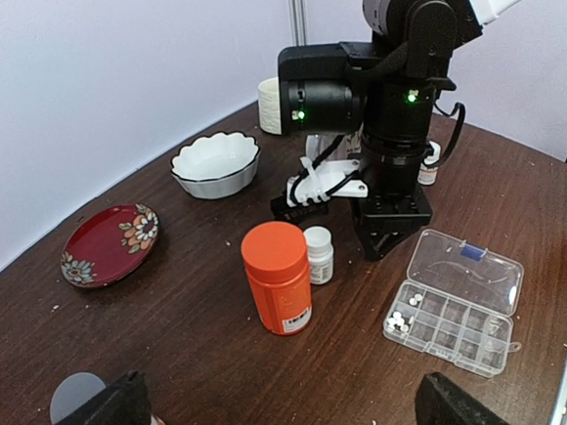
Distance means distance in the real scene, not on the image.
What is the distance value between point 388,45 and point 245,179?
304mm

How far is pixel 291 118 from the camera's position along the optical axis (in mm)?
229

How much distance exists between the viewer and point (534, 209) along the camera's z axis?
396 mm

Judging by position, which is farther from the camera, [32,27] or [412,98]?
[32,27]

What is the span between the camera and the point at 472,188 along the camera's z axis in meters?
0.443

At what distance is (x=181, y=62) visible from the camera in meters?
0.591

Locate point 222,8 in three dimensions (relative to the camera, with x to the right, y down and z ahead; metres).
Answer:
(-0.129, -0.439, 0.606)

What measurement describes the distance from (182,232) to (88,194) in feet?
0.822

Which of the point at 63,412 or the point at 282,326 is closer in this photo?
the point at 63,412

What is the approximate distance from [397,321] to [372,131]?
0.600 feet

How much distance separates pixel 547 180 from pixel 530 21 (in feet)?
1.006

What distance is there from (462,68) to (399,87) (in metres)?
0.526

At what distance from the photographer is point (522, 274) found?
315mm

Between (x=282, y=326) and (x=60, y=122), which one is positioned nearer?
(x=282, y=326)

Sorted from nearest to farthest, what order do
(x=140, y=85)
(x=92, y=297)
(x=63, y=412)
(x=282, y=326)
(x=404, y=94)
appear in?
1. (x=63, y=412)
2. (x=404, y=94)
3. (x=282, y=326)
4. (x=92, y=297)
5. (x=140, y=85)

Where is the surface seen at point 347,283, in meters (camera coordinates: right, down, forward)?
(0.069, 0.077, 0.345)

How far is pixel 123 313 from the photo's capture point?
0.340m

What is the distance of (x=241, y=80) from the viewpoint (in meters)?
0.728

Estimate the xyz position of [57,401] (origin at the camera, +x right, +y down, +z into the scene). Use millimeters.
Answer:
(-154, 126, 160)

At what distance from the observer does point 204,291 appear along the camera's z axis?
35.6cm

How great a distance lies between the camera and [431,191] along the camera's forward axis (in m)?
0.446

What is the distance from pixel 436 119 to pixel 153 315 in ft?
2.029

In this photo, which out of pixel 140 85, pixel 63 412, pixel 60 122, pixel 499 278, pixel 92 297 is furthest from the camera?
pixel 140 85
